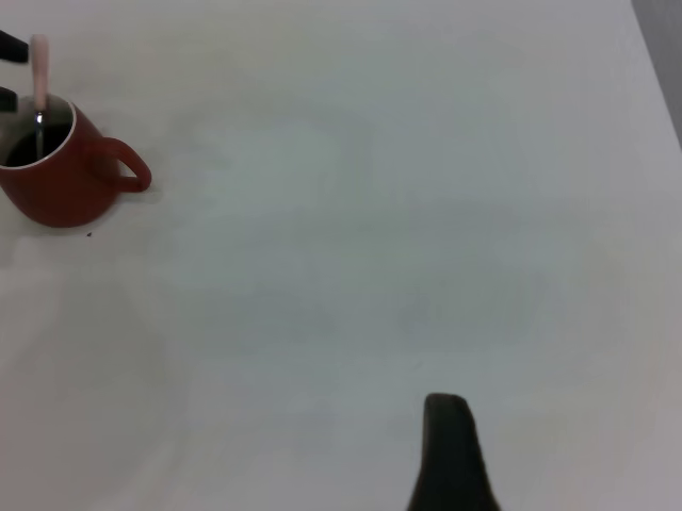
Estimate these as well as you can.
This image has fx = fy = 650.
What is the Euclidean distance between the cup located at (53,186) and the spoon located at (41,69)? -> ~196 millimeters.
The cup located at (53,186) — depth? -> ~537 millimeters.
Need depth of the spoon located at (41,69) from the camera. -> ~664 millimeters.
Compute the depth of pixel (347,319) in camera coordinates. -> ~527 millimeters.
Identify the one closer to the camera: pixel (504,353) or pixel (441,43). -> Pixel (504,353).
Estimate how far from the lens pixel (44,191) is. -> ~538 millimeters.
